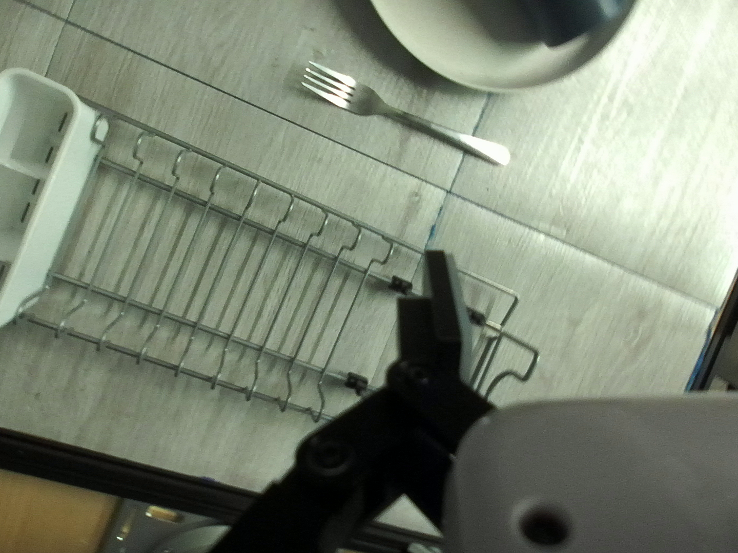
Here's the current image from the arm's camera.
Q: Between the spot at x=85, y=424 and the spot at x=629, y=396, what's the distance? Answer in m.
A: around 0.466 m
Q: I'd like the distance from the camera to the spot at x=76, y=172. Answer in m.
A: around 0.347 m
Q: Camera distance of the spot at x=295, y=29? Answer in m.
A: around 0.399 m
